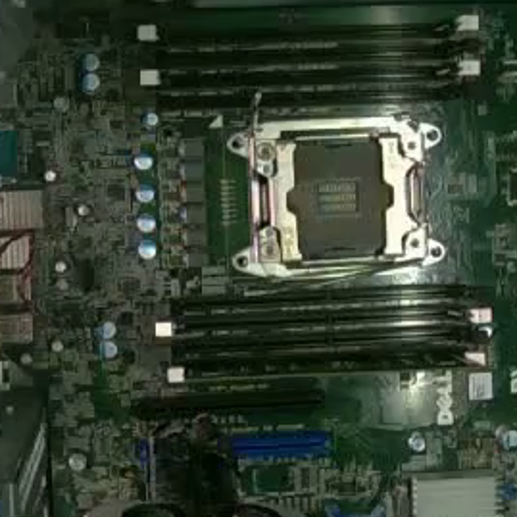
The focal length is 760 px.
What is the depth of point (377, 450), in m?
0.367
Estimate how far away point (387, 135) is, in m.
0.358
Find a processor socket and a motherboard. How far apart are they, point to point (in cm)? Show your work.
Processor socket: pixel (337, 185), depth ~ 35.9 cm
Motherboard: pixel (298, 270), depth ~ 36.0 cm
Offset across the image ~ 4.4 cm
Depth offset = 36.0 - 35.9 = 0.1 cm
Distance = sqrt(offset across the image**2 + depth offset**2) = sqrt(4.4**2 + 0.1**2) = 4.4 cm
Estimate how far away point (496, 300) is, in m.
0.367
